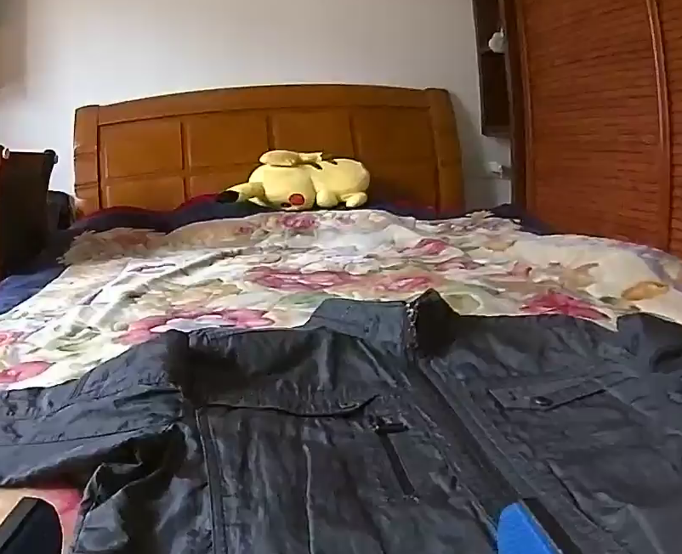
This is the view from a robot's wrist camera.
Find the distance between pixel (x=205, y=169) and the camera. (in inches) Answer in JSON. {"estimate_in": 68.5}
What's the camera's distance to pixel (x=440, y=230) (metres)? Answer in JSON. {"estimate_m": 1.450}
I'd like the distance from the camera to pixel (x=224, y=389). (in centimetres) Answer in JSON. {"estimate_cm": 39.4}
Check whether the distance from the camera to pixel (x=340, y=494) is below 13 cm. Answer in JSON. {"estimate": false}
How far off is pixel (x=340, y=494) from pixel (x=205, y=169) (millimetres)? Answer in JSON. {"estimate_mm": 1611}
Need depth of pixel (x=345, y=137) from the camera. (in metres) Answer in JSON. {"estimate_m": 1.841}
